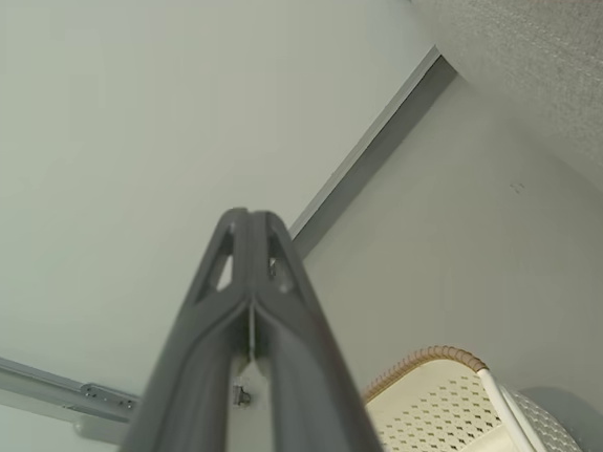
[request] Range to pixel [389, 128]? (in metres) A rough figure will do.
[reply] about 0.88 metres
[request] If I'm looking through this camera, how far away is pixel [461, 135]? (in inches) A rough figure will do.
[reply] about 32 inches
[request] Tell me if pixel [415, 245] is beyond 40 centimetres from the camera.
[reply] yes
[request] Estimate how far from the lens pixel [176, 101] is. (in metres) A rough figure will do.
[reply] about 0.76 metres
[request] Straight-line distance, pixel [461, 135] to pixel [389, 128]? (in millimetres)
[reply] about 121 millimetres
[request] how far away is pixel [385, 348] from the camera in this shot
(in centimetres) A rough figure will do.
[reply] about 78 centimetres
